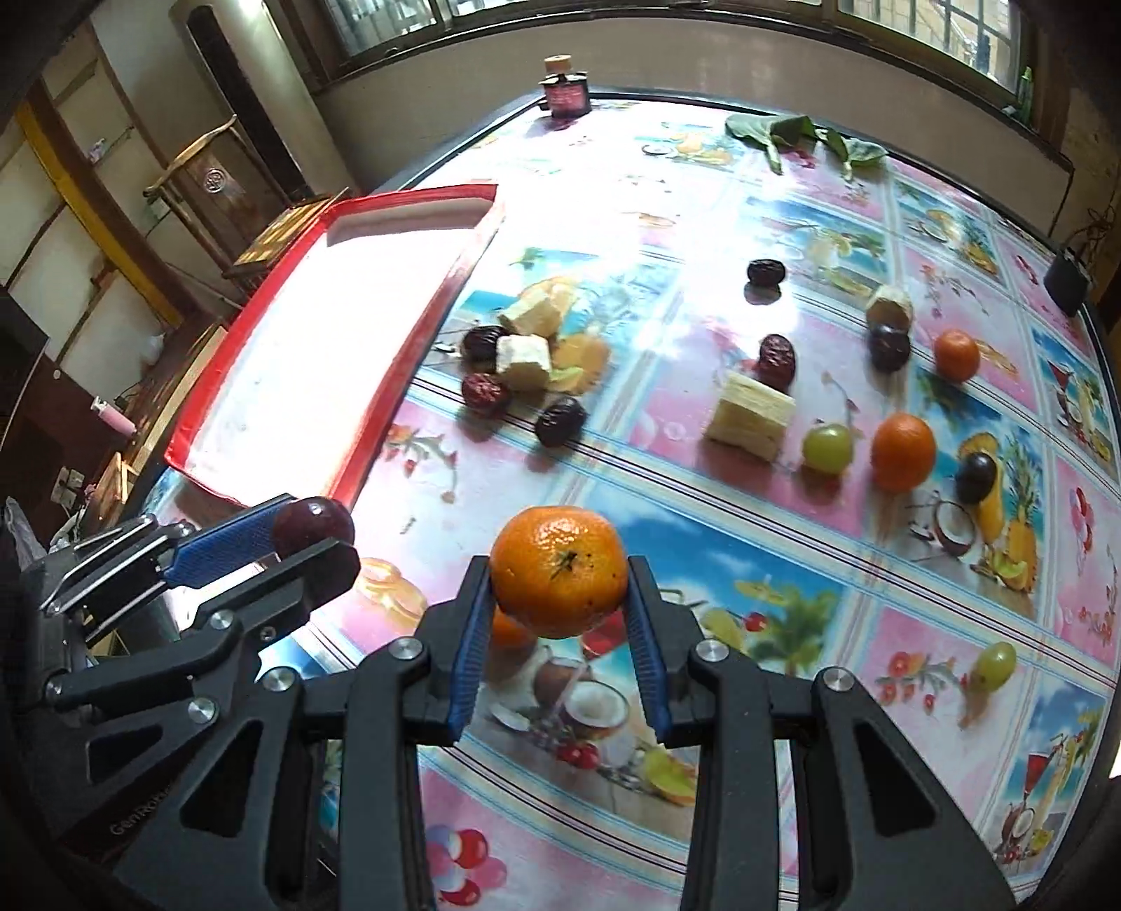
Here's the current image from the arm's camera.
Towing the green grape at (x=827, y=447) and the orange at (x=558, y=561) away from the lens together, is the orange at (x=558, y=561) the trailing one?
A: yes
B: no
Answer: A
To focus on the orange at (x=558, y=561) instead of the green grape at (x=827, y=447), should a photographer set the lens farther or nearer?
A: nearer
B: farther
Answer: A
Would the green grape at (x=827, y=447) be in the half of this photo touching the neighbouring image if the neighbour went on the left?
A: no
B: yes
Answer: A
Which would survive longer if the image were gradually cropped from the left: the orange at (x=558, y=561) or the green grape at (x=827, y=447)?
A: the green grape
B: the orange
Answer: A
